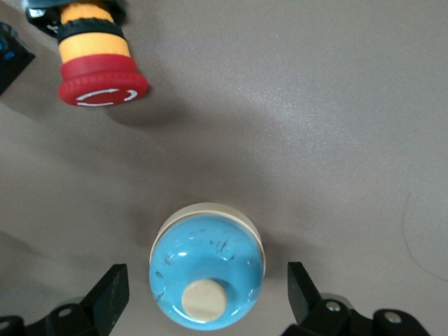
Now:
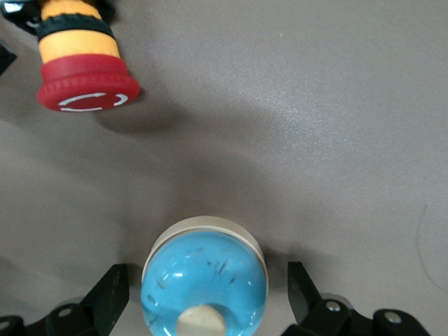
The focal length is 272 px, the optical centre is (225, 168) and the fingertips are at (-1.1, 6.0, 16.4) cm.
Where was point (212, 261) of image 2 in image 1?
[214, 240]
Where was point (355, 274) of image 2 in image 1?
[346, 258]
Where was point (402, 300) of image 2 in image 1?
[390, 282]
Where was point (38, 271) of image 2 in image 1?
[51, 258]
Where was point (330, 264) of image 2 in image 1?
[322, 248]
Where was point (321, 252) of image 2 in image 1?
[314, 236]
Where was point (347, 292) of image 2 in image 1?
[341, 278]
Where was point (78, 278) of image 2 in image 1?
[88, 264]
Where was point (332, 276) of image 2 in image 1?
[326, 262]
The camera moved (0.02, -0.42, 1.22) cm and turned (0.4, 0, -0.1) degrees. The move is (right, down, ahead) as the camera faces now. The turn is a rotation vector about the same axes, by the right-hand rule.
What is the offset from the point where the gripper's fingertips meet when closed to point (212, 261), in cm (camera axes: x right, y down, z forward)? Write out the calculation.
Match in image 1: (214, 240)
Lens distortion: small
Corrected for the turn = (214, 240) rotated by (-0.4, 0, 0.1) degrees = (214, 242)
Shift in y = 242 − 261 = -19 px
Pixels from centre = 242 − 168 = 74 px
Depth = (focal length × move down − pixels from centre × move ahead) ÷ shift = (272 × (-0.42) − 74 × 1.22) ÷ (-19) = (-114.24 − 90.28) ÷ (-19) = -204.52 ÷ (-19) = 10.8 cm
Right of the camera = (x − centre x) × depth ÷ focal length = (212 − 225) × 10.8 ÷ 272 = -0.5 cm
Down from the camera = (y − centre y) × depth ÷ focal length = (261 − 168) × 10.8 ÷ 272 = 3.7 cm
From the fingertips = (right, down, depth) − fingertips = (-0.5, 3.7, 10.8) − (-1.1, 6.0, 16.4) = (0.6, -2.3, -5.6) cm
If I closed now, would that point be between the fingertips? no
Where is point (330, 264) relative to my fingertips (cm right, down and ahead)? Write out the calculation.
Match in image 1: (322, 248)
Lens distortion: small
Corrected for the turn = (322, 248) rotated by (-0.4, 0, 0.1) degrees = (322, 250)
Shift in y = 250 − 264 = -14 px
Pixels from centre = 250 − 168 = 82 px
Depth = (focal length × move down − pixels from centre × move ahead) ÷ shift = (272 × (-0.42) − 82 × 1.22) ÷ (-14) = (-114.24 − 100.04) ÷ (-14) = -214.28 ÷ (-14) = 15.3 cm
Right of the camera = (x − centre x) × depth ÷ focal length = (330 − 225) × 15.3 ÷ 272 = 5.9 cm
Down from the camera = (y − centre y) × depth ÷ focal length = (264 − 168) × 15.3 ÷ 272 = 5.4 cm
From the fingertips = (right, down, depth) − fingertips = (5.9, 5.4, 15.3) − (-1.1, 6.0, 16.4) = (7.0, -0.6, -1.1) cm
If I closed now, would that point be between the fingertips? no
